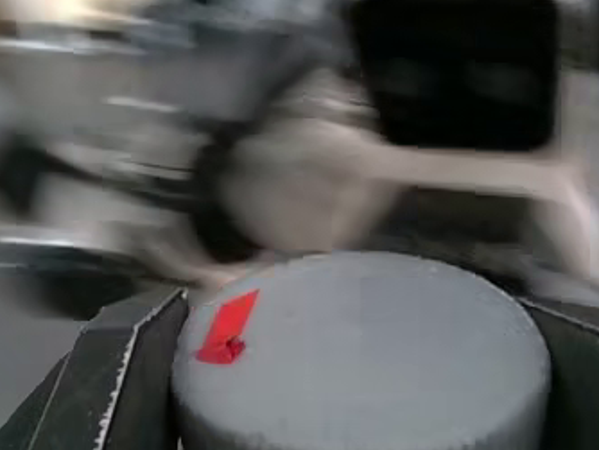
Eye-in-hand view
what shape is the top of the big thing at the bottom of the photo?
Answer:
round
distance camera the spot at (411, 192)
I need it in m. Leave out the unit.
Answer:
0.148
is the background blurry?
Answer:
yes, very blurry
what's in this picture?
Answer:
a grey object with a rounded top and a bit of red on it sits up close between dark gripper fingers, with a very blurry background behind it.
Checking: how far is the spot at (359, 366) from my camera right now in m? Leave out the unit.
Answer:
0.083
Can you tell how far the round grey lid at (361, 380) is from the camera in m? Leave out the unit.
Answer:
0.081
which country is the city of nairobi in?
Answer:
kenya
